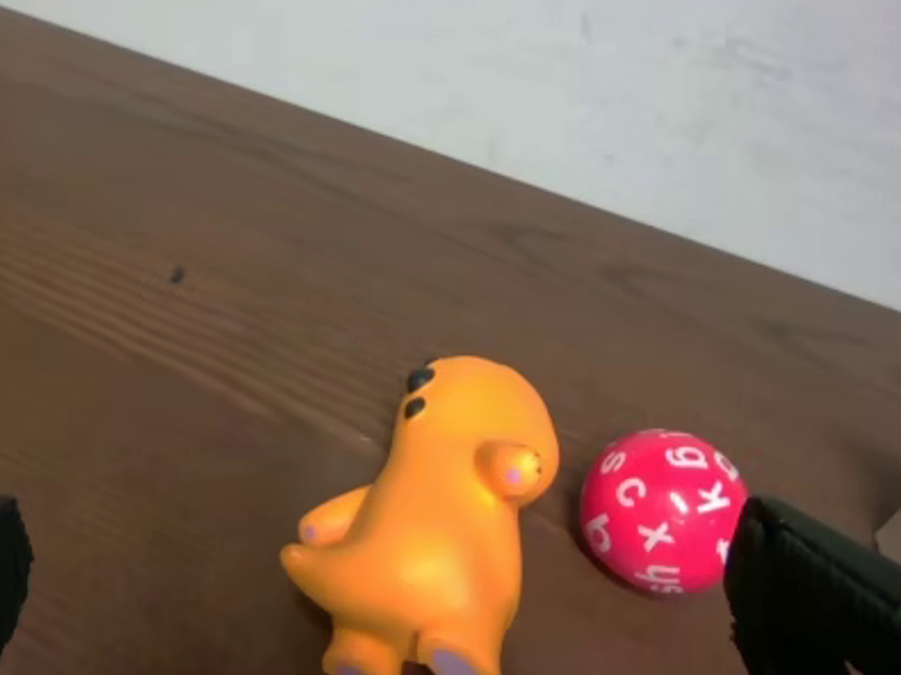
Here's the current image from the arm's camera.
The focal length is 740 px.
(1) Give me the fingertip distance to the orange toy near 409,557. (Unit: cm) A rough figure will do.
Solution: Around 14cm
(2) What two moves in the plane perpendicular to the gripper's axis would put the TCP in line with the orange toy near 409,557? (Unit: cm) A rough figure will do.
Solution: 1cm right, 10cm down
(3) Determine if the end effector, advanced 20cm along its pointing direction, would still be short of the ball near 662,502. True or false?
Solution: False
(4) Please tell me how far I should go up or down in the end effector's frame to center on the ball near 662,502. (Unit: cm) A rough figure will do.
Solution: 13cm down
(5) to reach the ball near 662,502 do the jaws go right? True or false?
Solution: True
